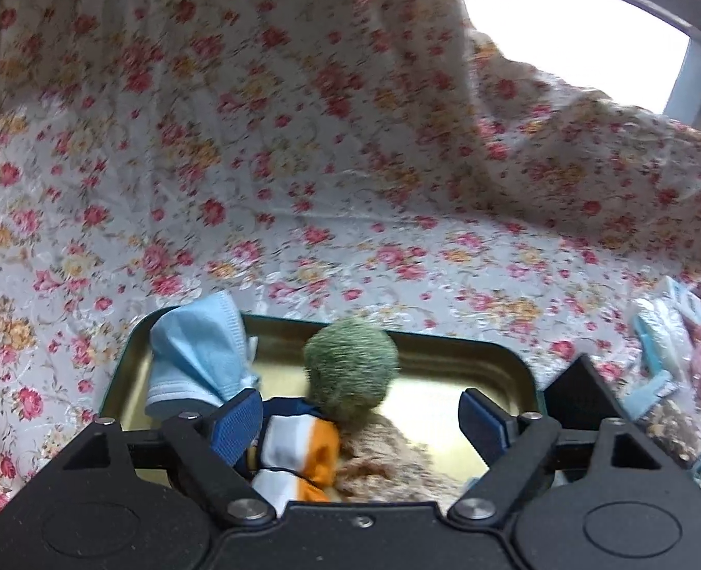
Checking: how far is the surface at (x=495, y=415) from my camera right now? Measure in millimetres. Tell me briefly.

Seen from the camera, the surface at (x=495, y=415) lies at a depth of 109 millimetres.

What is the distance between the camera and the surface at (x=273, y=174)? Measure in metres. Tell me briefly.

In this image, the depth of the surface at (x=273, y=174) is roughly 0.384 metres.

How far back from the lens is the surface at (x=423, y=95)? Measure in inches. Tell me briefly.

From where the picture was taken, the surface at (x=423, y=95) is about 15.8 inches away.

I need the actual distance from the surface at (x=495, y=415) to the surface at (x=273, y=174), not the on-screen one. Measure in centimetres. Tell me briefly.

A string stretched from the surface at (x=495, y=415) to the surface at (x=273, y=174) would measure 34.0 centimetres.

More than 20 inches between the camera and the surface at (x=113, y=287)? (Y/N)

N.

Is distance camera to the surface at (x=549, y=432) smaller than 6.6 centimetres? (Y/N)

N.

